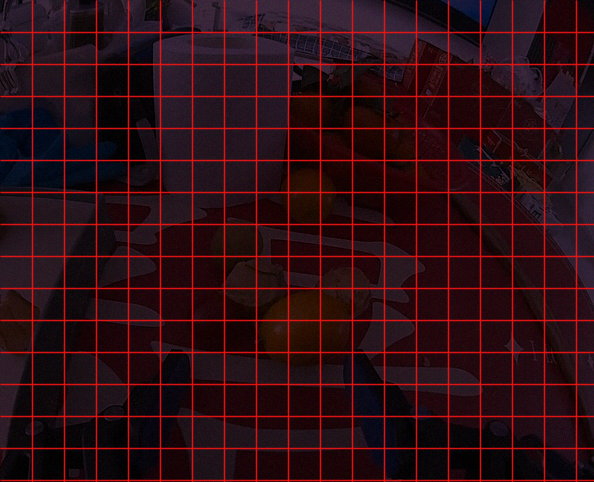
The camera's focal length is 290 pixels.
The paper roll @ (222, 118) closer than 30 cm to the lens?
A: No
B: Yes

B

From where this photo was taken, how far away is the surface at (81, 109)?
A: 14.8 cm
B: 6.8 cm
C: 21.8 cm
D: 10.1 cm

A

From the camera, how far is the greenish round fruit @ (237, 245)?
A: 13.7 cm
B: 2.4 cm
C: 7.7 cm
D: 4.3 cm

A

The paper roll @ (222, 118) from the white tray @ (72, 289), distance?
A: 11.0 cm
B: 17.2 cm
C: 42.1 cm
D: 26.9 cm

A

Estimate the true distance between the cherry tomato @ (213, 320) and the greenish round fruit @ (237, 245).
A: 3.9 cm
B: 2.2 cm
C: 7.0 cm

A

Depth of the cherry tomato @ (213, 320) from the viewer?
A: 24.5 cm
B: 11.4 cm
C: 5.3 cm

B

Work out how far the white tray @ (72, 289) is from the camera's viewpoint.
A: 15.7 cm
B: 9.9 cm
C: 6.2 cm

B

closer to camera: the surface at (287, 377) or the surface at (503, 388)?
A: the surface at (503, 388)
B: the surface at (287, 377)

B

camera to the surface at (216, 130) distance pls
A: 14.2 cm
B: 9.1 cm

A

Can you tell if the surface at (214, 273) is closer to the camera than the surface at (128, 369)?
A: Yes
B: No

B

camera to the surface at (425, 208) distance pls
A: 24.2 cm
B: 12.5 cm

A

